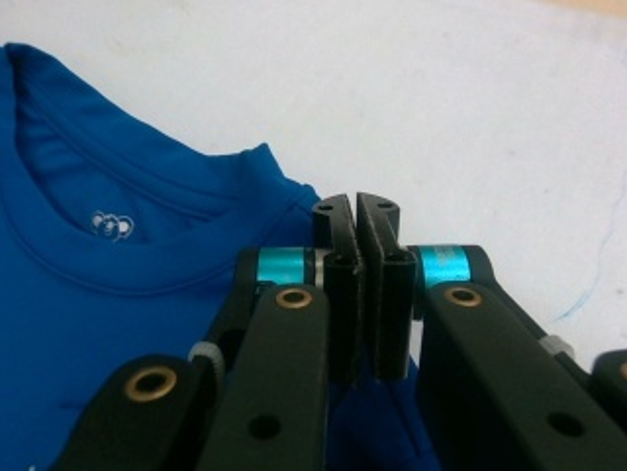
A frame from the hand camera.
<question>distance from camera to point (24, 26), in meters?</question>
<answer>About 0.281 meters</answer>
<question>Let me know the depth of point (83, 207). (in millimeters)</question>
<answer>About 174 millimeters</answer>
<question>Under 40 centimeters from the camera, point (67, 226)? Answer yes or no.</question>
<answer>Yes</answer>
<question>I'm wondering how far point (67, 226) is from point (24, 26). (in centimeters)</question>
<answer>About 20.4 centimeters</answer>
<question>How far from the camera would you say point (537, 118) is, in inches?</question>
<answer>About 7.7 inches</answer>
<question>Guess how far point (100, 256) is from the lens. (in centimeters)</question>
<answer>About 15.6 centimeters</answer>
